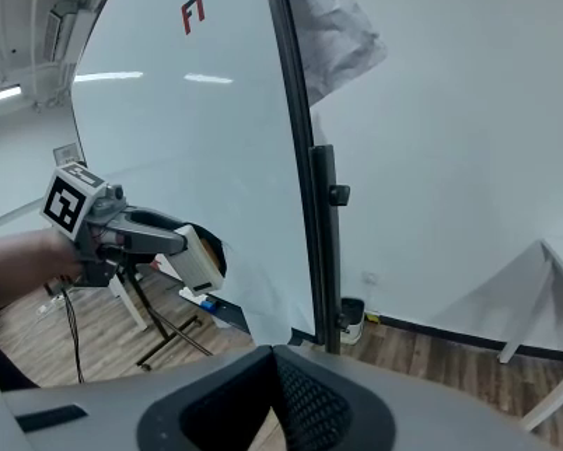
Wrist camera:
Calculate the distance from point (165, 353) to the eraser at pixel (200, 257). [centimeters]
~152.0 centimeters.
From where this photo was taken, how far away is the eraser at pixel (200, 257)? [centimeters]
~28.3 centimeters.
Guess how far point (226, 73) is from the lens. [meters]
~0.255 meters.
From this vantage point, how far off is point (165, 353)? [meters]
~1.265 meters.
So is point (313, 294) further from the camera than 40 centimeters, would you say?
No.
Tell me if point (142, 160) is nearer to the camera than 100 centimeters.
Yes.
